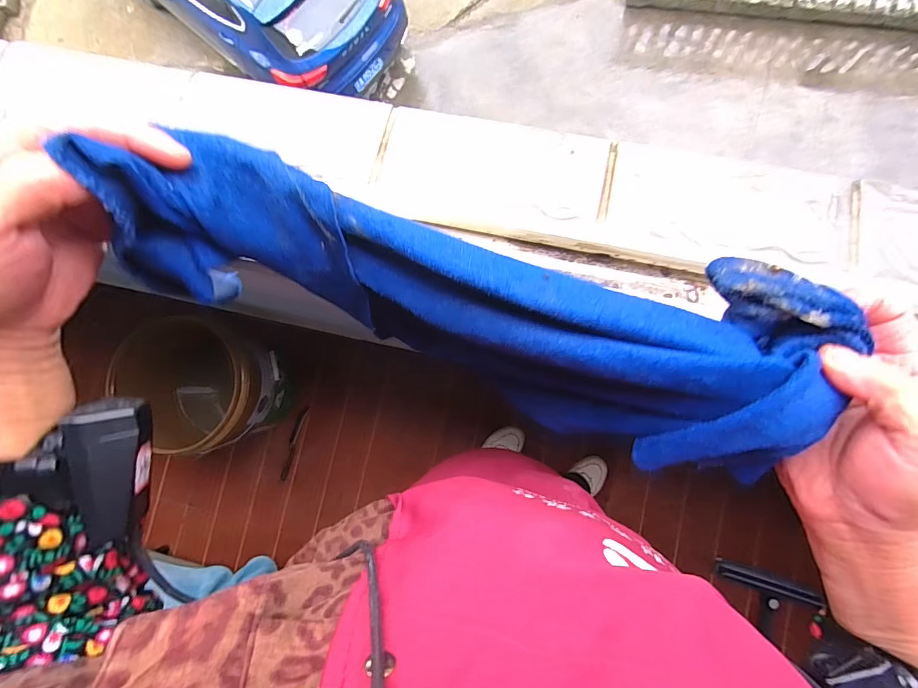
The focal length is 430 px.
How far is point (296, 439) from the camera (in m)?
1.280
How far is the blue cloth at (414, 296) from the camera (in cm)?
22.0
